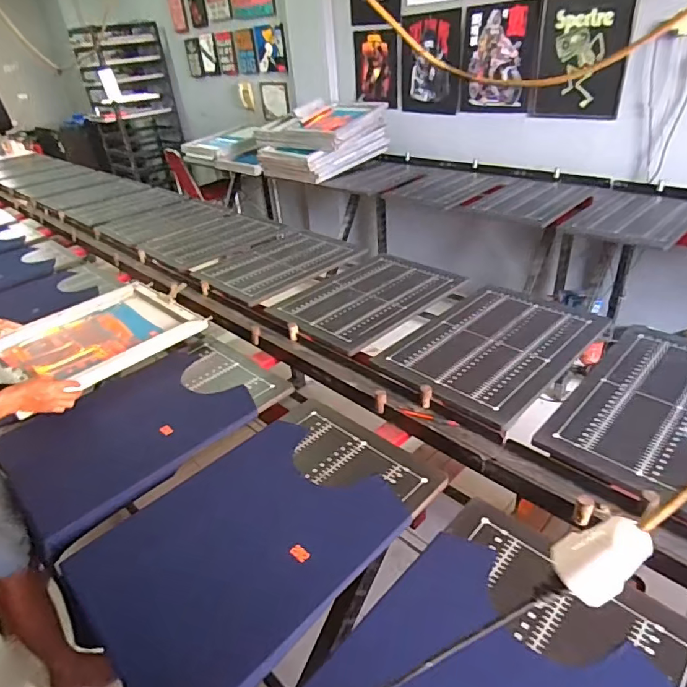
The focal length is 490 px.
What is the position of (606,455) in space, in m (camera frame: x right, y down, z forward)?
(0.542, 0.230, 1.009)

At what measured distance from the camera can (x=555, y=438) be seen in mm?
1048

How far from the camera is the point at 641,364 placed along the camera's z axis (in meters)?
1.258

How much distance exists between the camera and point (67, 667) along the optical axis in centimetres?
156.5

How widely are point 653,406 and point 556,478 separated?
0.366m

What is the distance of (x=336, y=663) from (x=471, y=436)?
51.8 cm

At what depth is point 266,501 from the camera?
0.991 metres

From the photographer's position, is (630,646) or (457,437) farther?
(457,437)

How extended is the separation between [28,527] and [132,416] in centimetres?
38.7

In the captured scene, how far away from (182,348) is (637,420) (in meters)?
1.239

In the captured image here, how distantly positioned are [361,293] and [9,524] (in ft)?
4.094

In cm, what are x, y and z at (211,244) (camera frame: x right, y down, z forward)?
(-63.3, -47.5, 236.1)

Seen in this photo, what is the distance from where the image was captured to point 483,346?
1395 mm

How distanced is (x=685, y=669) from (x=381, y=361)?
2.800 ft

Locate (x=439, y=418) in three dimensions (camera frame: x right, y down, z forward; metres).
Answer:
(0.221, 0.172, 1.124)

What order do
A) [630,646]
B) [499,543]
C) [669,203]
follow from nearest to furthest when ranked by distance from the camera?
[630,646]
[499,543]
[669,203]

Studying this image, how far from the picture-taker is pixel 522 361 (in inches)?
51.18

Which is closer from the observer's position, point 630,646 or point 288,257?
point 630,646

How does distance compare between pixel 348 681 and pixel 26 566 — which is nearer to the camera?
pixel 348 681

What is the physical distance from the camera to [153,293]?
1.784 m

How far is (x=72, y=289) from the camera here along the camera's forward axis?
2077mm

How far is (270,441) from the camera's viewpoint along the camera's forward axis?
1.120 m

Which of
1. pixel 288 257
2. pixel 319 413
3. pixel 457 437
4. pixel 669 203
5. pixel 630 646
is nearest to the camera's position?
pixel 630 646
